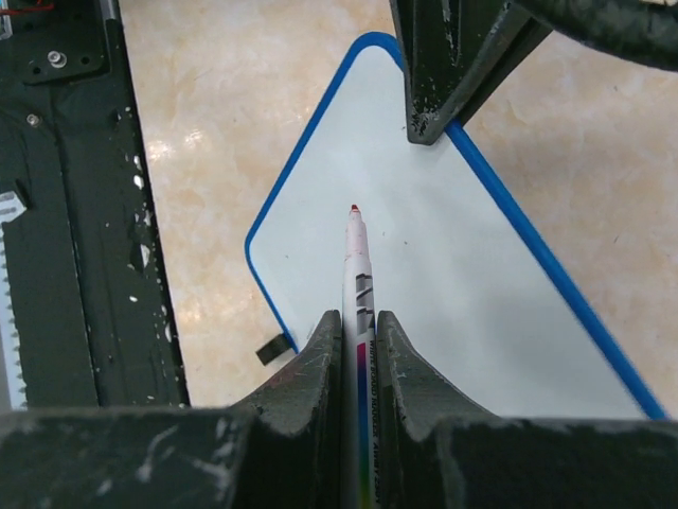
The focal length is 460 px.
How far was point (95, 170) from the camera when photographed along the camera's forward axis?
1.282ft

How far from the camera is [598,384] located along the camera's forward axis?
0.571 ft

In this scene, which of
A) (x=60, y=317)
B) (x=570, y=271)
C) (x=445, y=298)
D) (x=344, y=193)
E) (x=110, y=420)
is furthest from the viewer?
(x=60, y=317)

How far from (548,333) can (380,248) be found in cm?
9.1

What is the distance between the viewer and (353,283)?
14.6cm

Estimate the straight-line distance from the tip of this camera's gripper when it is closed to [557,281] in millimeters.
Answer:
79

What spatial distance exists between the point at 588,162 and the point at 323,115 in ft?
0.80

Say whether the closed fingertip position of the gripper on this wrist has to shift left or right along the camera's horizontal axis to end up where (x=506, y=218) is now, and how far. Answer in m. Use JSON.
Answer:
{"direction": "right", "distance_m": 0.058}

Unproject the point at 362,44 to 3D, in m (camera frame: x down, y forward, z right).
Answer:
(-0.096, 0.209, 0.011)

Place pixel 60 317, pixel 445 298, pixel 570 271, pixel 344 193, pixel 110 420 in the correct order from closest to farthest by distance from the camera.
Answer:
pixel 110 420, pixel 445 298, pixel 344 193, pixel 570 271, pixel 60 317

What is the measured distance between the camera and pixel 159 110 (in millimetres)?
396

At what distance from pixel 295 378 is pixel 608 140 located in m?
0.38

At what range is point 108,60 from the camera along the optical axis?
0.40 meters

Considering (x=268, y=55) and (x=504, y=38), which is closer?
(x=504, y=38)

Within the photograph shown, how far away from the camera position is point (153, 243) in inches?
15.00

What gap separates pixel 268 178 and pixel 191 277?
0.10 metres

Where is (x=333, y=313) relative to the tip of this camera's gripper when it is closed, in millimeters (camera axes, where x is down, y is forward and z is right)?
(-4, -12, -10)

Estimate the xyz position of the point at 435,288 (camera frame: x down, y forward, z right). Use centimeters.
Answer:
(1.6, 21.2, 4.6)

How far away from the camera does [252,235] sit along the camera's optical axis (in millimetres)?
348

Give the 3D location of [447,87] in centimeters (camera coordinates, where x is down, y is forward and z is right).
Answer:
(-6.3, 17.0, 4.1)

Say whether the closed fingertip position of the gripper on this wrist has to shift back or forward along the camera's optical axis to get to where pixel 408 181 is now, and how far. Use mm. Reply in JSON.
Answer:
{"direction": "forward", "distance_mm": 59}

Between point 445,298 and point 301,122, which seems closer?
point 445,298

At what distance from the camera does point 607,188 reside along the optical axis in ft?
1.18

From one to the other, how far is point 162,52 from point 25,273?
21.2 cm

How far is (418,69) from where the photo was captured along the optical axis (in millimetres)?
178

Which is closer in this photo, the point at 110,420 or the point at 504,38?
the point at 110,420

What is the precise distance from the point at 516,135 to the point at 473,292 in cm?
22.7
